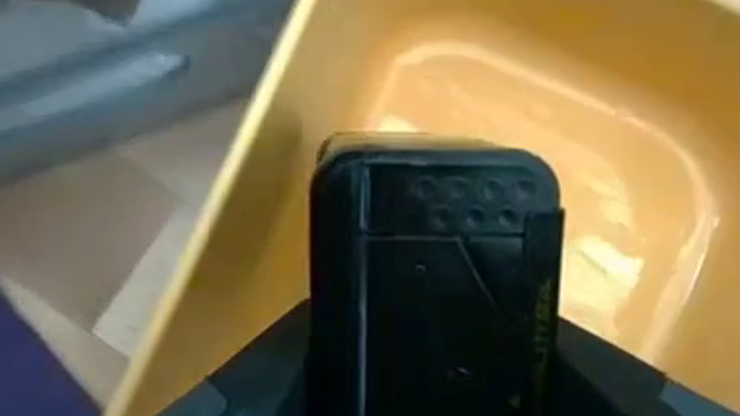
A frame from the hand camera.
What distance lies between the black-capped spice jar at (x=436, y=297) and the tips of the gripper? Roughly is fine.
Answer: about 3 cm
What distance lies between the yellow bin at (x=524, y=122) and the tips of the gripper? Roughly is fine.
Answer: about 11 cm
